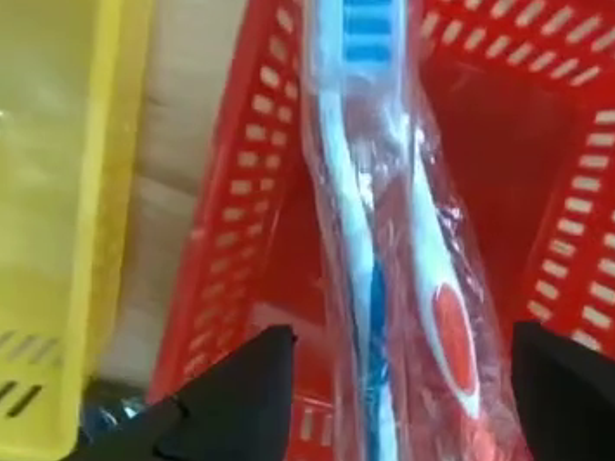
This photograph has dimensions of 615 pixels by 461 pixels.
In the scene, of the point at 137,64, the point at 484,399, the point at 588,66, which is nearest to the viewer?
the point at 484,399

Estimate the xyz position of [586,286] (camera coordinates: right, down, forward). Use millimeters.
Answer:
(79, 16, 152)

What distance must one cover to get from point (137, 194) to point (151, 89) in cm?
3.4

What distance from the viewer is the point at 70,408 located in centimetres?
13.9

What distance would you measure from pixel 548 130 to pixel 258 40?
0.100m

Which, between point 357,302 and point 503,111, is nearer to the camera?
point 357,302

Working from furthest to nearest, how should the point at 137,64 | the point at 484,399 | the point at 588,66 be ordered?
the point at 137,64, the point at 588,66, the point at 484,399

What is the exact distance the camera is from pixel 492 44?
0.158 m

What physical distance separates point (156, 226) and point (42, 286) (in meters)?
0.042

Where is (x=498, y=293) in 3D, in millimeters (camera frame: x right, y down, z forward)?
(65, 21, 184)

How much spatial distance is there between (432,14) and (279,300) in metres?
0.099

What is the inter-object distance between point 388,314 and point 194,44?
106 millimetres

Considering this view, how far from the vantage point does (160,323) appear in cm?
19.4

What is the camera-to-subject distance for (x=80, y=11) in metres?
0.178

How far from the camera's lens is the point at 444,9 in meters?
0.149

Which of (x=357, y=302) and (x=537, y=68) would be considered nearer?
(x=357, y=302)

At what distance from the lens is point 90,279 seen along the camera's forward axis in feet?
0.442

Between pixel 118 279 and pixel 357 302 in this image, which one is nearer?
pixel 357 302

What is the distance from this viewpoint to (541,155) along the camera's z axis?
0.177m

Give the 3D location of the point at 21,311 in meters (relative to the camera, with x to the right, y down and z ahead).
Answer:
(-0.093, 0.027, 0.192)

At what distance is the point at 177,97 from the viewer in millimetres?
183

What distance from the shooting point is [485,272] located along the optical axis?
18.3 cm

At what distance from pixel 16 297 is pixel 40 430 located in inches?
2.40
